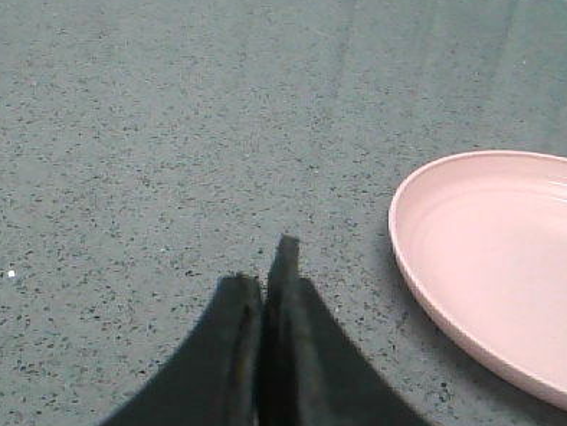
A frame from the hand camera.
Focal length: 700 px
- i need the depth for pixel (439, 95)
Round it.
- 56 centimeters
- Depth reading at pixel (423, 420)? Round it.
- 8 centimeters
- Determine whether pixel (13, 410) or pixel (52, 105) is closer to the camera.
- Pixel (13, 410)
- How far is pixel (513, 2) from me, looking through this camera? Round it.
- 79 centimeters
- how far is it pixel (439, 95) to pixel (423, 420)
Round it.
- 50 centimeters
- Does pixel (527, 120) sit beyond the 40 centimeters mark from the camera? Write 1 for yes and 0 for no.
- 1
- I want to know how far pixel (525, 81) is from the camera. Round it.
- 60 centimeters
